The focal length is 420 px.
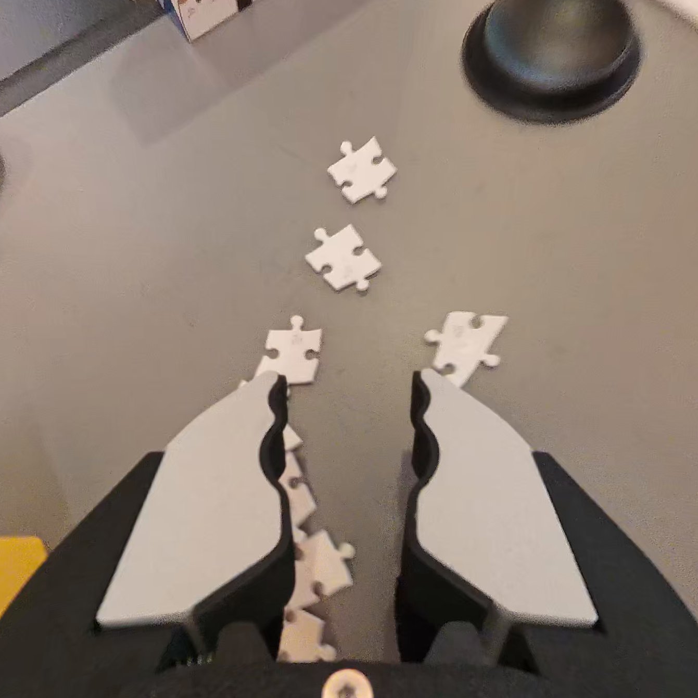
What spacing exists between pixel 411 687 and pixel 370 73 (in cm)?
28.4

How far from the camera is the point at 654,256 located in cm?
20.1

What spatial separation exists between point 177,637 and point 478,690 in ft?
0.136

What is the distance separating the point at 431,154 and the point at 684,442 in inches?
7.13

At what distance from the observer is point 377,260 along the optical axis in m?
0.214

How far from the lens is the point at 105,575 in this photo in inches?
2.46

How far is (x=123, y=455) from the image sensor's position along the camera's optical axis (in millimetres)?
197

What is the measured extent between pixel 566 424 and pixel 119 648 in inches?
7.06

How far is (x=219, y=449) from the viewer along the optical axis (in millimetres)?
90

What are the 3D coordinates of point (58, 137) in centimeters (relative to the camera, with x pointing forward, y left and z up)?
(26.6, 16.9, 11.9)

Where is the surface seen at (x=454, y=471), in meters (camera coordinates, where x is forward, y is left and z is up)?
(0.084, -0.022, -0.026)

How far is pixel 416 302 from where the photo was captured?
0.679 ft

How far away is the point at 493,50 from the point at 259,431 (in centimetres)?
23.6

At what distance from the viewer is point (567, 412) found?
0.181 metres

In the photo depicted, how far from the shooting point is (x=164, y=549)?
0.219 ft

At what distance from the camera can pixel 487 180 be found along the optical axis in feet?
0.739

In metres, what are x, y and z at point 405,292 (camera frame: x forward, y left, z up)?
(0.209, -0.027, 0.025)

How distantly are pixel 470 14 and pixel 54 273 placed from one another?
0.270 meters
